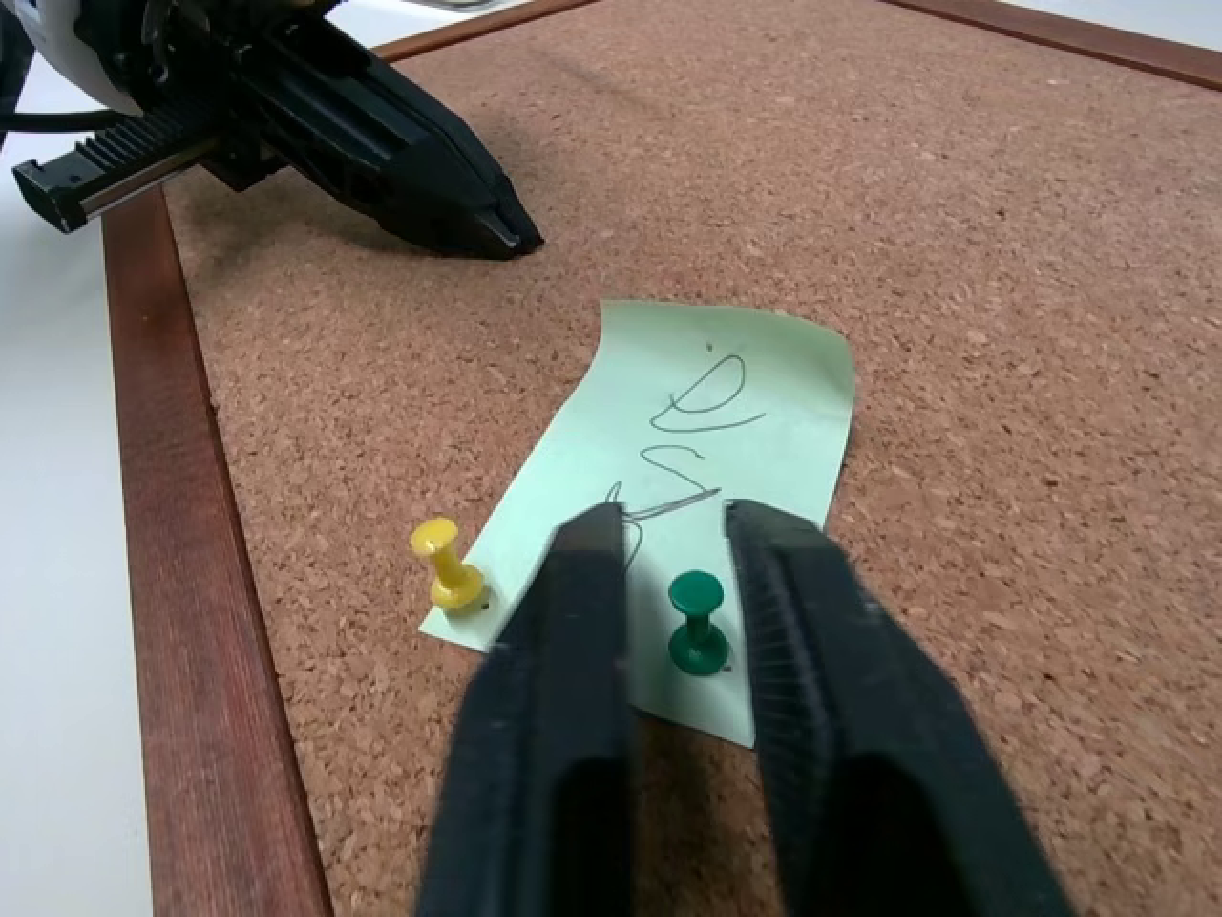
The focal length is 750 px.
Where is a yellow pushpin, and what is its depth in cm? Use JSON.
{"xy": [443, 564], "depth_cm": 10.1}
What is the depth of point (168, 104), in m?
0.178
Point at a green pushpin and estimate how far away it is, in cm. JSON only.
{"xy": [695, 614], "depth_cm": 9.1}
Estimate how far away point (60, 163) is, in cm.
16.0
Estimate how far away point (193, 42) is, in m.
0.171
